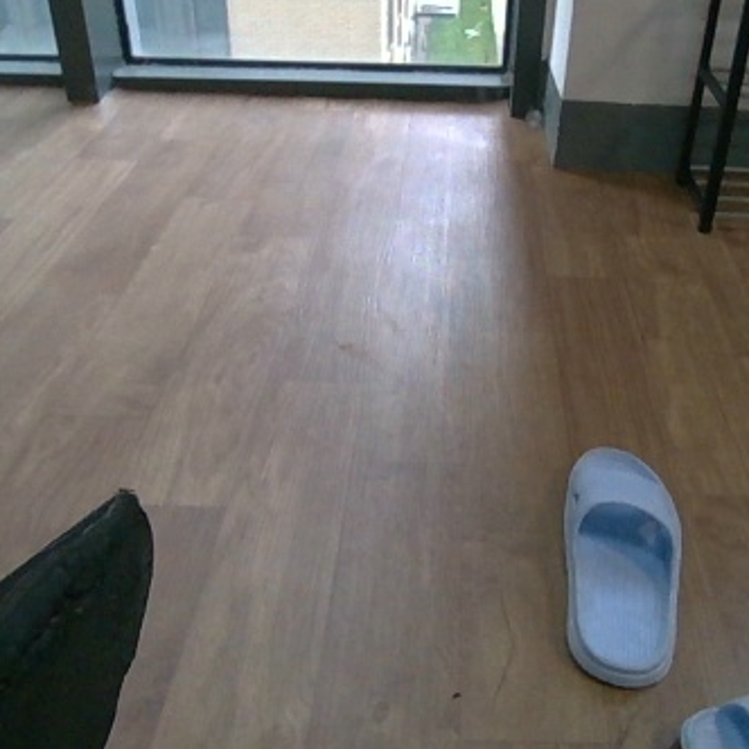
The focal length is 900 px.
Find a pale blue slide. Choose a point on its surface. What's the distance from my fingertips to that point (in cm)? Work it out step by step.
Where the fingertips would meet: at (505, 523), depth ~ 10.2 cm
Pale blue slide: at (621, 520), depth ~ 73.9 cm
Ahead = object depth - fingertip depth = 73.9 - 10.2 = 63.7 cm
Right of the fingertips ~ 15.1 cm
Down from the fingertips ~ 13.1 cm
Total distance = sqrt(ahead**2 + right**2 + down**2) = sqrt(63.7**2 + 15.1**2 + 13.1**2) = 66.8 cm
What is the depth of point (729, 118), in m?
1.305
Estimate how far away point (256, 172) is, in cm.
146.3
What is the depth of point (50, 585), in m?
0.082
